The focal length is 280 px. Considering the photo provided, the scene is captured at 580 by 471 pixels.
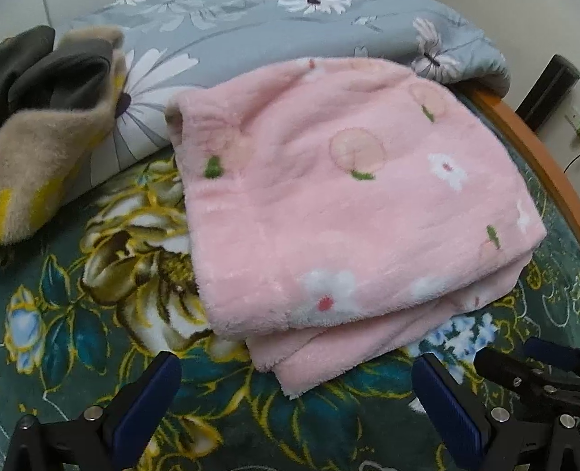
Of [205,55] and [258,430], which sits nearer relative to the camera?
[258,430]

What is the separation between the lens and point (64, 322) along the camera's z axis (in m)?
0.21

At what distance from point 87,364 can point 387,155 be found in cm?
32.8

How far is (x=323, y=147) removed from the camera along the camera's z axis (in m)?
0.21

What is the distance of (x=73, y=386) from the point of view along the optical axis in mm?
179

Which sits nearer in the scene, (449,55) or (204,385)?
(204,385)

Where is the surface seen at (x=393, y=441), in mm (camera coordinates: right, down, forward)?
(93, 179, 185)

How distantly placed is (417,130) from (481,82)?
1.497 feet

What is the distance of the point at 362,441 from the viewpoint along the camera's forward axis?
186 millimetres

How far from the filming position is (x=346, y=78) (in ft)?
0.77

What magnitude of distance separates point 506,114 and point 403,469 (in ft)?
2.05

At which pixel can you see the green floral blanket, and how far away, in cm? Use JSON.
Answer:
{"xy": [76, 352], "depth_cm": 19.5}

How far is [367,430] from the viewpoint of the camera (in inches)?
7.51

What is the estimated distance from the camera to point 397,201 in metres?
0.20

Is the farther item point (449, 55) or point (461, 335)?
point (449, 55)

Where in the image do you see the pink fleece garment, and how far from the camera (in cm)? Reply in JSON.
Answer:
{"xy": [348, 207], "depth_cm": 19.5}

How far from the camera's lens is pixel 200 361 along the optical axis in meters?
0.21

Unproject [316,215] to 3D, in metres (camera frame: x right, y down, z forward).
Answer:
(0.018, -0.013, 0.191)
